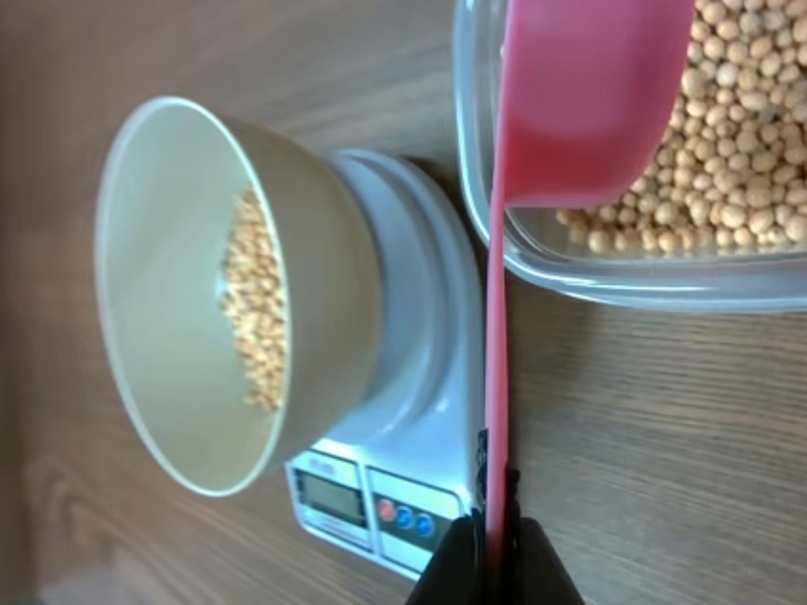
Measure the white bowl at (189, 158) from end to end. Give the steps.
Actual span ≈ 15.4 cm
Opposite edges: (237, 122), (237, 489)
Span in the image = 489 - 122 = 367 px
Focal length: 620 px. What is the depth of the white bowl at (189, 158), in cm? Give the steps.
Depth = focal length · actual span / span in the image = 620 · 15.4 / 367 = 26.0 cm
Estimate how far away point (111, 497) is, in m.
0.65
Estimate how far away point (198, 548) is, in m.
0.52
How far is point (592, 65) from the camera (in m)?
0.11
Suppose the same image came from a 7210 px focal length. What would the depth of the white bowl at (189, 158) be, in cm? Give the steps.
Depth = focal length · actual span / span in the image = 7210 · 15.4 / 367 = 302.5 cm
